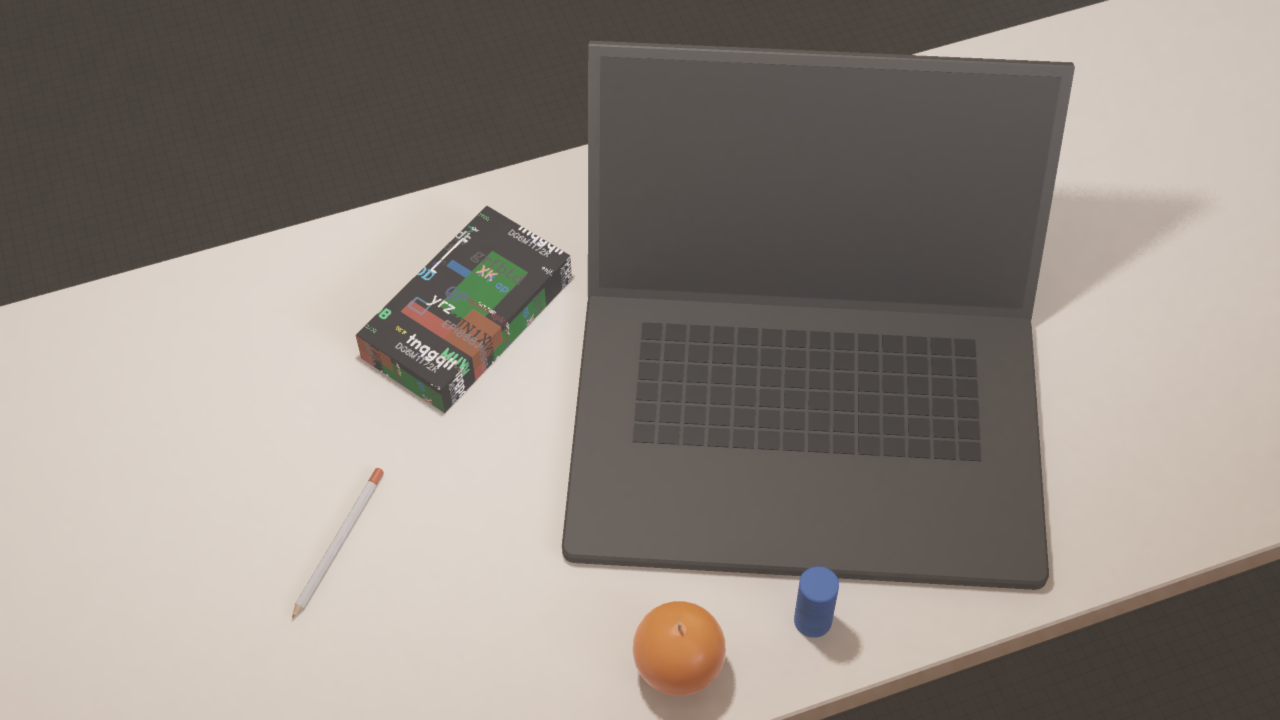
Of the cylinder near (816, 601) and the laptop near (814, 313), which has the smaller depth?
(A) the laptop (B) the cylinder
(B)

Of pixel (865, 31) and the pencil near (337, 541), which has the smaller depth?
(A) pixel (865, 31) (B) the pencil near (337, 541)
(B)

Range to the box near (464, 308)?
(A) 3.78 meters (B) 1.36 meters (C) 2.27 meters (D) 6.31 meters
(B)

Let me know the depth of pixel (458, 605).
(A) 1.25 meters (B) 2.68 meters (C) 1.83 meters (D) 0.86 meters
(A)

What's the distance to pixel (948, 78) from the camera position?
(A) 0.88 meters (B) 1.27 meters
(B)

What is the depth value of pixel (688, 525)?
(A) 6.10 meters (B) 1.28 meters (C) 0.58 meters (D) 2.79 meters
(B)

